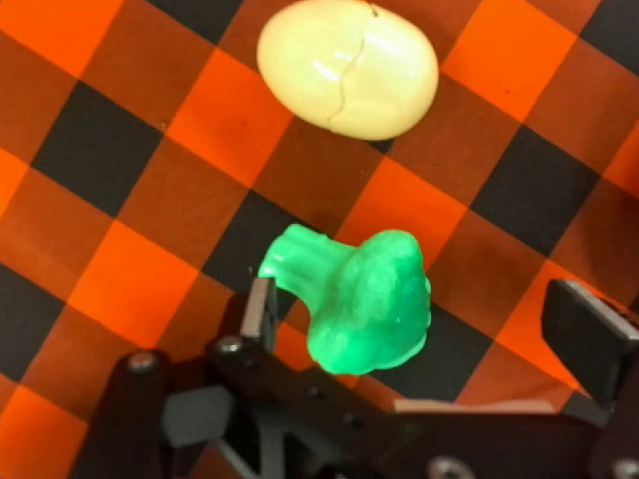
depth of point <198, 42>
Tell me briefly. Point <198, 42> appears at a camera distance of 0.197 meters.
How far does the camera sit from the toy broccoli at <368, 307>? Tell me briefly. The z-distance from the camera to the toy broccoli at <368, 307> is 0.157 meters.
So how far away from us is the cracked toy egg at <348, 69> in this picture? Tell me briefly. The camera is separated from the cracked toy egg at <348, 69> by 0.157 meters.
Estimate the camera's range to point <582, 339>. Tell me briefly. The camera is separated from point <582, 339> by 0.139 meters.
